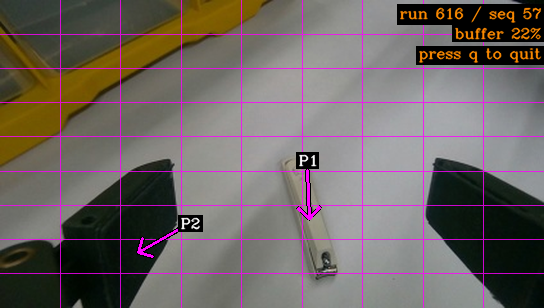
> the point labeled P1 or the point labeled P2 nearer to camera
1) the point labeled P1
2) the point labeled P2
2
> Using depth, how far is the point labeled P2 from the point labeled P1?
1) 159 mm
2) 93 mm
2
